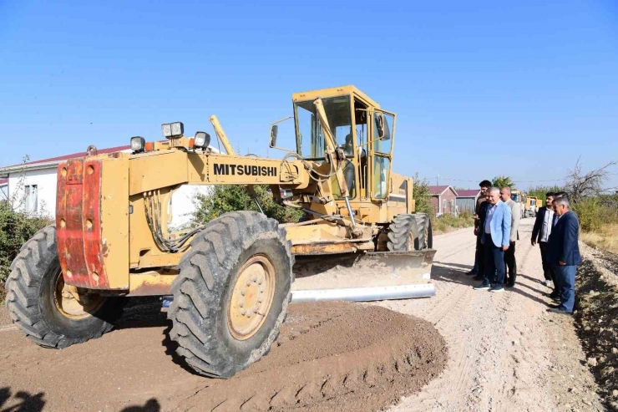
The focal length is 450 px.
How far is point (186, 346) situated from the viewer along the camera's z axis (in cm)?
323

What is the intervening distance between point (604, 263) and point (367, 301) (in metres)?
7.41

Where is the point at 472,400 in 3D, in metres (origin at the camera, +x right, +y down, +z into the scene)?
(1.23, 1.46, 3.38)

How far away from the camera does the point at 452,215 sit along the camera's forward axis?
38.0 metres

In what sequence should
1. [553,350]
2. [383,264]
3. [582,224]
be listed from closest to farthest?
[553,350]
[383,264]
[582,224]

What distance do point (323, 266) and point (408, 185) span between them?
407 centimetres

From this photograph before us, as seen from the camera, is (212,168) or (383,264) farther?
(383,264)

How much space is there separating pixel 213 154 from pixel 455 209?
163 ft

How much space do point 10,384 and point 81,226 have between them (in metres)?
1.37

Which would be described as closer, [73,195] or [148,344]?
[73,195]

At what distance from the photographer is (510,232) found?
7410mm

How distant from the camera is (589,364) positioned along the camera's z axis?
4195 millimetres

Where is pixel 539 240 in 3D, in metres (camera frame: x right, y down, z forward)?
(4.14, 0.62, 8.09)

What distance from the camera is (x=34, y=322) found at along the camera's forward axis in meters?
3.91

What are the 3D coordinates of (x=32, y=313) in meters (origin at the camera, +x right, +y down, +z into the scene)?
(-2.40, 0.93, 3.88)

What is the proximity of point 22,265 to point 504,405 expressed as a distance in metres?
4.09

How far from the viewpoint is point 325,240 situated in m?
6.19

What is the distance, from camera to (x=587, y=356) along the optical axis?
14.6ft

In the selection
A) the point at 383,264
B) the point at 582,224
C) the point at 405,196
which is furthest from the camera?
the point at 582,224

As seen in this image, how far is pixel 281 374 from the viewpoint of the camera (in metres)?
3.64

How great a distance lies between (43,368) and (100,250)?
1.28 metres

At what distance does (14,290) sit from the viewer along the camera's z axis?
388 cm
